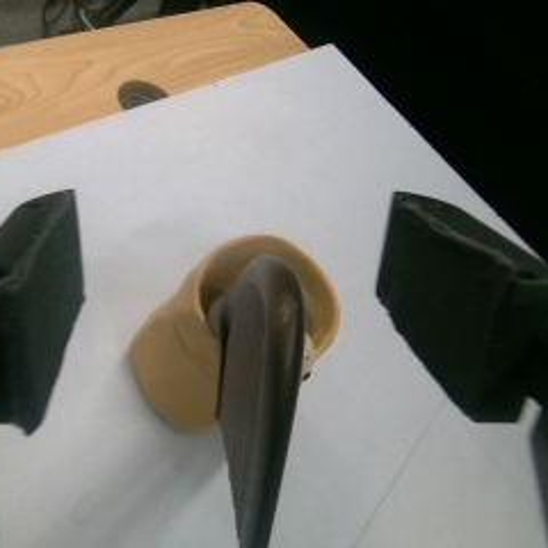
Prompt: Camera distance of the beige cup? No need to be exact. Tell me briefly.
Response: I'd say 9in.

